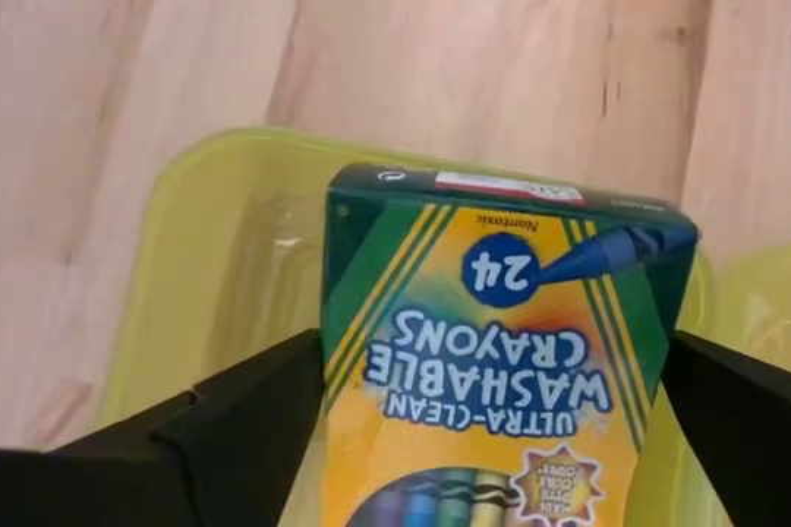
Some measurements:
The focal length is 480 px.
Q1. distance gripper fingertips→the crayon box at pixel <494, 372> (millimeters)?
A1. 9 mm.

